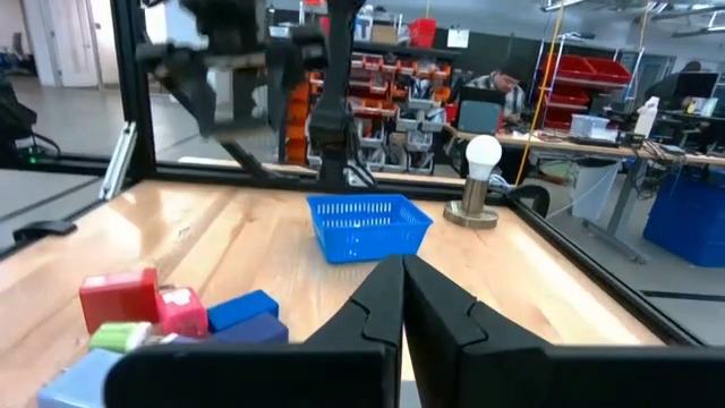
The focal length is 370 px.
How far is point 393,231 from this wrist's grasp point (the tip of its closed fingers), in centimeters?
36.9

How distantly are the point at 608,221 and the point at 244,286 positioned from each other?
9.904 feet

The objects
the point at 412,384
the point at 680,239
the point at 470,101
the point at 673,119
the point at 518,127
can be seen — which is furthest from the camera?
the point at 673,119

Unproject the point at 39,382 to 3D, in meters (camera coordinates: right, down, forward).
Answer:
(-0.239, 0.130, 0.269)

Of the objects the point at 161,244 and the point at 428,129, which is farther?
the point at 428,129

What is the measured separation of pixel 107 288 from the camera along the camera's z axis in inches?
12.21

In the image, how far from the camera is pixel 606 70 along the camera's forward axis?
11.312 feet

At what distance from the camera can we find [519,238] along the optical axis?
1.994ft

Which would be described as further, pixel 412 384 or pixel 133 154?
pixel 133 154

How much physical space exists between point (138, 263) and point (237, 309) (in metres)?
0.172

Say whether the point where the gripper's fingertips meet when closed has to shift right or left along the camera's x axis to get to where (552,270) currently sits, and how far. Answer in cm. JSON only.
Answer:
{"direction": "right", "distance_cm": 25.4}

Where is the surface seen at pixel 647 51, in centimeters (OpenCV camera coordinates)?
(311.0, -169.3, 400.8)

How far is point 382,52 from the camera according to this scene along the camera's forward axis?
7.091 feet

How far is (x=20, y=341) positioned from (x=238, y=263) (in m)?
0.202

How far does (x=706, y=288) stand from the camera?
2114 mm

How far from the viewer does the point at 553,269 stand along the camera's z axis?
1.709 feet

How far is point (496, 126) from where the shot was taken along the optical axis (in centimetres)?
216.7

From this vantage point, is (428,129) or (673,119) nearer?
(428,129)

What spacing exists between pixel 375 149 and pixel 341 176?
1.518 meters

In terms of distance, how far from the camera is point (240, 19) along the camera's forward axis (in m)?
0.341

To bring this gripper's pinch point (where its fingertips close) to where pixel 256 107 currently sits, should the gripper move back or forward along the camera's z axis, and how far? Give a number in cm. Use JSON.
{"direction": "forward", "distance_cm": 22.5}

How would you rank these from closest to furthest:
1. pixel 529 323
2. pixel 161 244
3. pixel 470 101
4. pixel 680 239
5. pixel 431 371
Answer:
pixel 431 371 < pixel 529 323 < pixel 161 244 < pixel 470 101 < pixel 680 239

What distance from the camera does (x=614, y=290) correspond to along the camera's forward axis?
1.533ft

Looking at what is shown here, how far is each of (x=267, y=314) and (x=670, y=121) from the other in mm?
4030

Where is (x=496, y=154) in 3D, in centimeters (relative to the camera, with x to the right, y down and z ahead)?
(22.4, -8.6, 62.2)

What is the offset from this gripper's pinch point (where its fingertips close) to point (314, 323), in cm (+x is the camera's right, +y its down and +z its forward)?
(-6.0, 9.8, 25.6)

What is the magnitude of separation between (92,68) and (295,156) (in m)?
3.346
